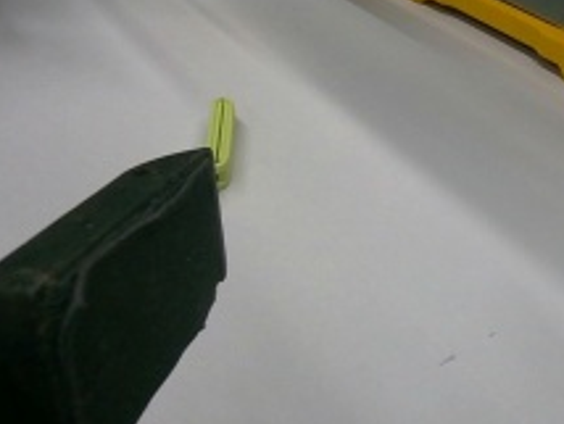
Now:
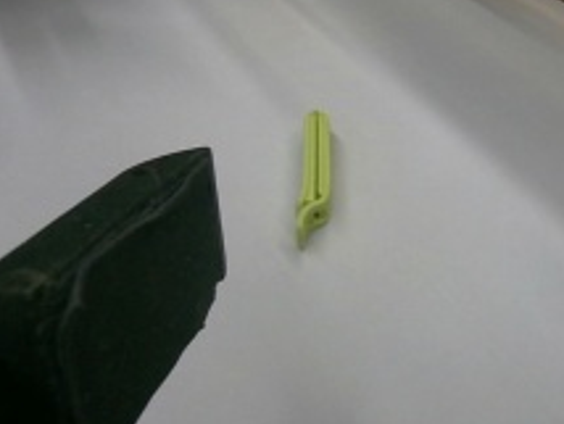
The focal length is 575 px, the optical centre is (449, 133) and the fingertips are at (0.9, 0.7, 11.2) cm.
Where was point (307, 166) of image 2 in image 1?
[210, 139]
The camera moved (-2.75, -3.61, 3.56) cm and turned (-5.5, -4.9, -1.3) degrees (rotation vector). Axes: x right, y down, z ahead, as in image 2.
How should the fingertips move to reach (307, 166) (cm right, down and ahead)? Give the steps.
Match in image 1: (210, 139)
Lens distortion: small
Without the rotation = (210, 139) rotated by (5.5, 4.9, 1.3) degrees = (266, 80)
Parallax in y = 80 - 166 = -86 px
Pixels from centre = 80 - 133 = -53 px
Depth = (focal length * move down - pixels from centre * move ahead) / parallax = (575 * (-3.61) - (-53) * 3.56) / (-86) = (-2075.75 - (-188.68)) / (-86) = -1887.07 / (-86) = 21.9 cm
Right of the camera = (x - centre x) * depth / focal length = (307 - 449) * 21.9 / 575 = -5.4 cm
Down from the camera = (y - centre y) * depth / focal length = (166 - 133) * 21.9 / 575 = 1.3 cm
Offset = (right, down, depth) - fingertips = (-5.4, 1.3, 21.9) - (0.9, 0.7, 11.2) = (-6.3, 0.6, 10.7) cm
Would the fingertips close on that exact spot? no
